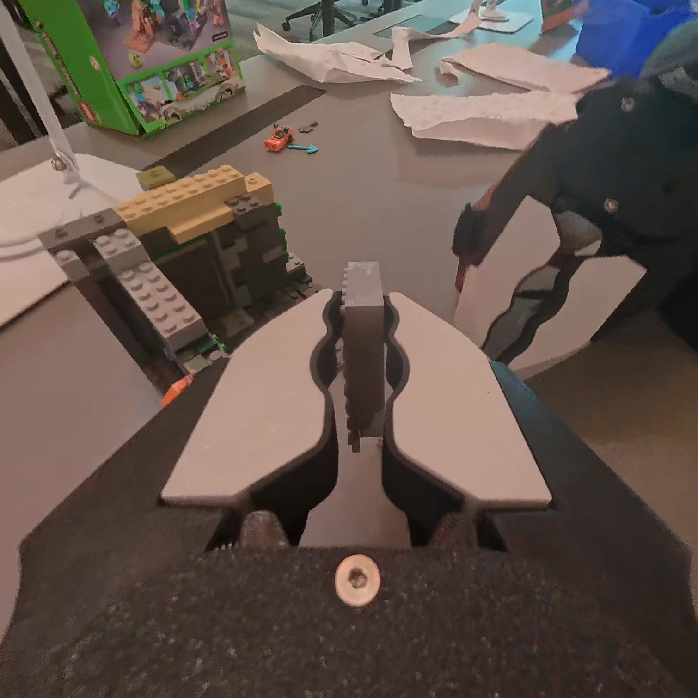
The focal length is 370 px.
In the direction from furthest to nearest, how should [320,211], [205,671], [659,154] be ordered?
[320,211] > [659,154] > [205,671]

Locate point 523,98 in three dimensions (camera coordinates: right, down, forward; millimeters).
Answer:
(248, -358, 494)

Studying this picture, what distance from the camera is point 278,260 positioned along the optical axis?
0.26 meters

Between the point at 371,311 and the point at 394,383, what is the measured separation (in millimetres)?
28

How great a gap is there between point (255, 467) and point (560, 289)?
0.569 feet

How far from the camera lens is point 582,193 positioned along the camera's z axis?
0.525 feet

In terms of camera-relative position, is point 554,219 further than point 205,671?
Yes

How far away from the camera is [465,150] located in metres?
0.42

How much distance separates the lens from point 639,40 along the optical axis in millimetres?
574

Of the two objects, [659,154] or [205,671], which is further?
[659,154]

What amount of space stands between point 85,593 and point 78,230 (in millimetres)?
168

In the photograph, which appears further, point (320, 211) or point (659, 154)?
point (320, 211)

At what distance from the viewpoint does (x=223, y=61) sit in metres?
0.47

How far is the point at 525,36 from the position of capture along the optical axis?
774mm

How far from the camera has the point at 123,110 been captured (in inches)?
15.63

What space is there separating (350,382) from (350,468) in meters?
0.09

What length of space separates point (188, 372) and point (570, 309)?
0.577ft

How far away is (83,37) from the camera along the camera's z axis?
34.8 cm

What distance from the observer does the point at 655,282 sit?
6.53 inches

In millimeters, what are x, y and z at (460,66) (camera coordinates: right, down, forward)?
(204, -516, 634)

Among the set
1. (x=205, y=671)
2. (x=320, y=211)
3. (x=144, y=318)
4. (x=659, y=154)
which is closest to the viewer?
(x=205, y=671)

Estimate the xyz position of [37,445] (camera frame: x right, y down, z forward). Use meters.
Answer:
(-0.169, 0.051, 0.214)

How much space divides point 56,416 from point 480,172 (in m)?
0.42
